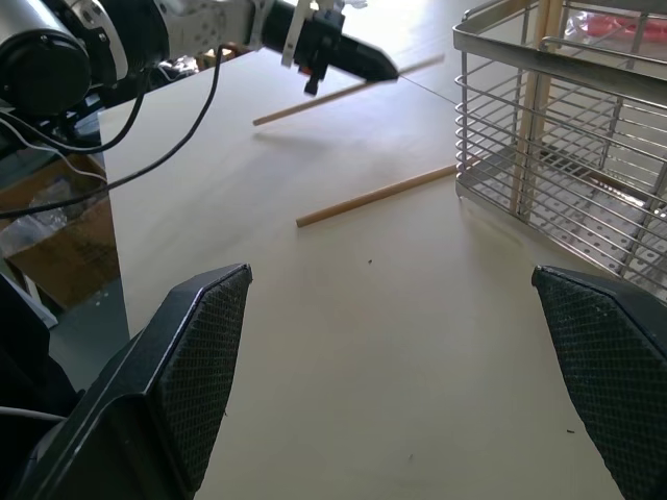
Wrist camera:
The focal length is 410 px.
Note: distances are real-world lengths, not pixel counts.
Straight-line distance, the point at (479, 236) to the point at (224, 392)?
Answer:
about 27.7 centimeters
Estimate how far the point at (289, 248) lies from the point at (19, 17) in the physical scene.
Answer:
about 24.0 centimeters
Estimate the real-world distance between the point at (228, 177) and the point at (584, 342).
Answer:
about 41.1 centimeters
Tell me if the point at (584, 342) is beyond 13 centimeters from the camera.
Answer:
no
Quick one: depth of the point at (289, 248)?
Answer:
about 35.2 centimeters
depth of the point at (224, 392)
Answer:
about 8.0 centimeters
